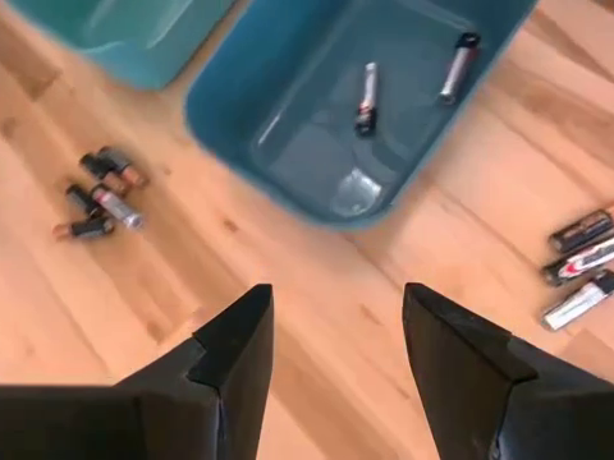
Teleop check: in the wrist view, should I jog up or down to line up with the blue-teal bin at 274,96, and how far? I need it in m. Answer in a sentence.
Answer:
In the end effector frame, the vertical misalignment between the approach axis and the blue-teal bin at 274,96 is 0.043 m up.
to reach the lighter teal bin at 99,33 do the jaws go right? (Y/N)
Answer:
N
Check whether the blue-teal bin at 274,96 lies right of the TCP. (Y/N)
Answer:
N
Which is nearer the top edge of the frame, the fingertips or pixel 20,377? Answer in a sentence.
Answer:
The fingertips are closer to the top edge than pixel 20,377.
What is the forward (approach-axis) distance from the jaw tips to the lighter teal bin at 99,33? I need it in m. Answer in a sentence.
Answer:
Along the tool axis, the lighter teal bin at 99,33 sits beyond the tool tip by 0.332 m.
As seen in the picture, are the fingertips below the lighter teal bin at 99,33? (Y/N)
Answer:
Y.
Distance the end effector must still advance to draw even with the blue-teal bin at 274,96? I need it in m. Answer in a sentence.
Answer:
To be level with the blue-teal bin at 274,96, the gripper must still advance 0.242 m.
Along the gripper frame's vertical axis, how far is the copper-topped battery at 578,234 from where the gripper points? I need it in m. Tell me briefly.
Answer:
It's 0.033 m down.
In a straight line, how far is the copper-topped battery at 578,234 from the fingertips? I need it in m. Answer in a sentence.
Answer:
The distance from the fingertips to the copper-topped battery at 578,234 is 0.219 m.
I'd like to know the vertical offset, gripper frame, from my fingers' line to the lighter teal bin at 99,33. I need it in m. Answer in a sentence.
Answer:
Measured in the wrist cam image, the lighter teal bin at 99,33's vertical distance from the end effector's aim line is 0.097 m up.
